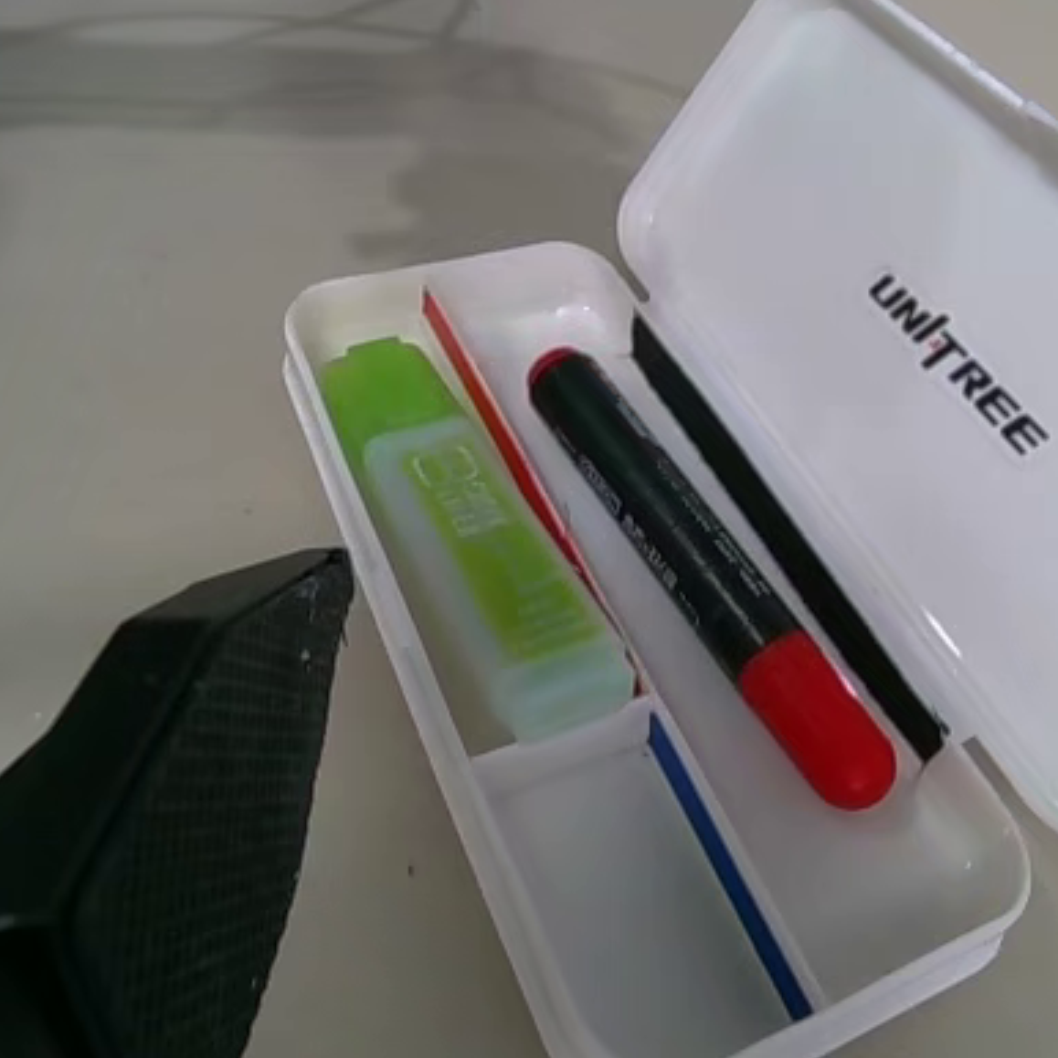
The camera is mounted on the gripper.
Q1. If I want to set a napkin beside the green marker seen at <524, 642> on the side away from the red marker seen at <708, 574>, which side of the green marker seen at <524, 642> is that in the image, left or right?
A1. left

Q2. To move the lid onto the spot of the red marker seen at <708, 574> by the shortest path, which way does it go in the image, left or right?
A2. left

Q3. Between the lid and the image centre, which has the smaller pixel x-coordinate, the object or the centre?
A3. the centre

